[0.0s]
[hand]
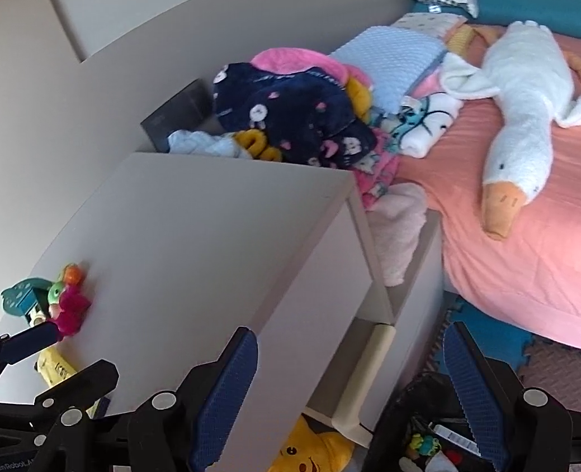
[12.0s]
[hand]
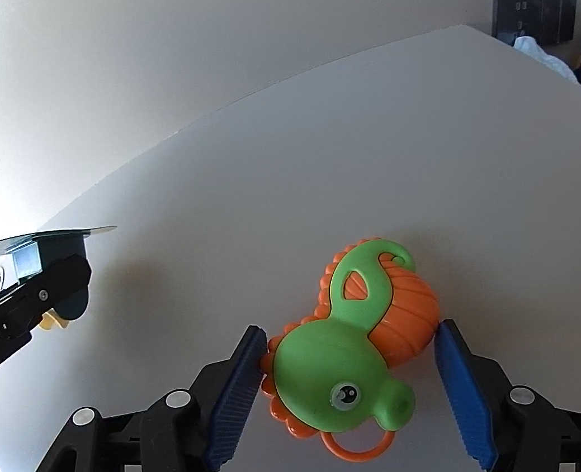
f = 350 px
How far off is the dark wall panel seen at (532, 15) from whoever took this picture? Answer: Approx. 27.2 centimetres
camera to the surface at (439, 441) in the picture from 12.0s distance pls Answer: Approx. 10.4 centimetres
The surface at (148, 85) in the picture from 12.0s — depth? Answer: Approx. 24.4 centimetres
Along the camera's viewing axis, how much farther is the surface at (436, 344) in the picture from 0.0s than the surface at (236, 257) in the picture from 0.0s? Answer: Approx. 58.2 centimetres
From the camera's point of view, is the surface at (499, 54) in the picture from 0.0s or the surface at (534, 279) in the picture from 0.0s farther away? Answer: The surface at (499, 54) in the picture from 0.0s
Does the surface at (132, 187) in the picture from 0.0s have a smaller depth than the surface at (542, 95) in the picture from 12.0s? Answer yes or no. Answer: No
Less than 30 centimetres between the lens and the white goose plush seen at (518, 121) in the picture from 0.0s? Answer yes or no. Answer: No
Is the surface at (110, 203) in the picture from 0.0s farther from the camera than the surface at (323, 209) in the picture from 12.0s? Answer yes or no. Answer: Yes
